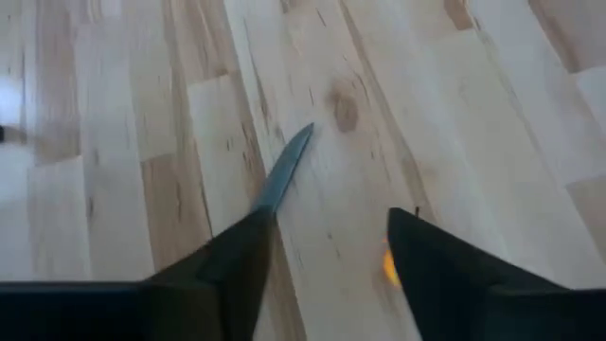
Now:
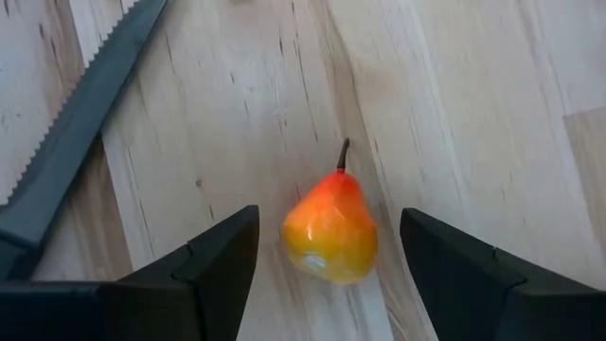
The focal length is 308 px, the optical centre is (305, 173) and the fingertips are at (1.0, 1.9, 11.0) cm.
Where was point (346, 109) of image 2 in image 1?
[414, 189]
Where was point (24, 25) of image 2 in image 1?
[236, 154]
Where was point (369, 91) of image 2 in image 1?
[428, 178]
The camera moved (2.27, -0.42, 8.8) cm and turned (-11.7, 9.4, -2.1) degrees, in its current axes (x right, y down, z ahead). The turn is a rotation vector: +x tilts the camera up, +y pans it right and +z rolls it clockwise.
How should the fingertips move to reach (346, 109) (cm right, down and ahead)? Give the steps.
Match in image 1: (414, 189)
Lens distortion: small
Corrected for the turn = (414, 189) rotated by (11.7, -9.4, 2.1) degrees = (361, 129)
Shift in y = 129 − 109 = 20 px
Pixels from centre = 129 − 173 = -44 px
Depth = (focal length × move down − pixels from centre × move ahead) ÷ shift = (308 × (-0.42) − (-44) × 8.8) ÷ 20 = (-129.36 − (-387.2)) ÷ 20 = 257.84 ÷ 20 = 12.9 cm
Right of the camera = (x − centre x) × depth ÷ focal length = (346 − 305) × 12.9 ÷ 308 = 1.7 cm
Down from the camera = (y − centre y) × depth ÷ focal length = (109 − 173) × 12.9 ÷ 308 = -2.7 cm
From the fingertips = (right, down, depth) − fingertips = (1.7, -2.7, 12.9) − (1.0, 1.9, 11.0) = (0.7, -4.6, 1.9) cm
Would the fingertips close on that exact spot? no
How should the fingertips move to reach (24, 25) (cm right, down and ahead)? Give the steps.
Match in image 1: (236, 154)
Lens distortion: small
Corrected for the turn = (236, 154) rotated by (11.7, -9.4, 2.1) degrees = (179, 82)
Shift in x = 179 − 24 = 155 px
Pixels from centre = 179 − 305 = -126 px
Depth = (focal length × move right − pixels from centre × move ahead) ÷ shift = (308 × 2.27 − (-126) × 8.8) ÷ 155 = (699.16 − (-1108.8)) ÷ 155 = 1807.96 ÷ 155 = 11.7 cm
Right of the camera = (x − centre x) × depth ÷ focal length = (24 − 305) × 11.7 ÷ 308 = -10.7 cm
Down from the camera = (y − centre y) × depth ÷ focal length = (25 − 173) × 11.7 ÷ 308 = -5.6 cm
From the fingertips = (right, down, depth) − fingertips = (-10.7, -5.6, 11.7) − (1.0, 1.9, 11.0) = (-11.7, -7.5, 0.7) cm
Would the fingertips close on that exact spot? no
